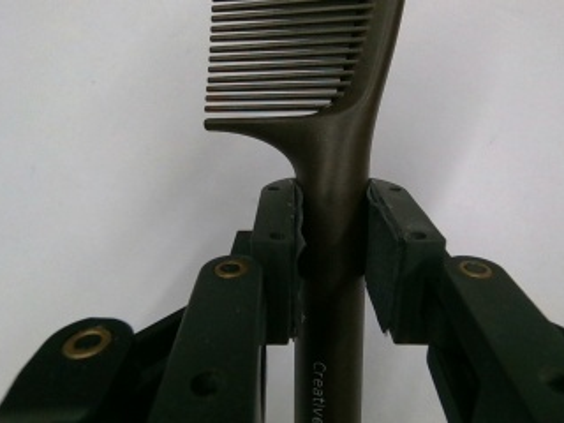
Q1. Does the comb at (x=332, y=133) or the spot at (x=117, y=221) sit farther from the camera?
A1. spot at (x=117, y=221)

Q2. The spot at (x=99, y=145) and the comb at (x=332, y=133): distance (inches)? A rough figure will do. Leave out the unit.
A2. 5

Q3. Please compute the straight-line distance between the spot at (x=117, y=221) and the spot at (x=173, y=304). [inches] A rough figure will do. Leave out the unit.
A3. 2

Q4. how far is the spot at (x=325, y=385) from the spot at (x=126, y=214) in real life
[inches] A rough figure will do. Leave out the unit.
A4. 5

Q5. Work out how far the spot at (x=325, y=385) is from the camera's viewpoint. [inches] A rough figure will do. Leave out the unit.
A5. 4

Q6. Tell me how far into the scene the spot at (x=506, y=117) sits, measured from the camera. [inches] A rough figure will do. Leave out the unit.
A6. 7

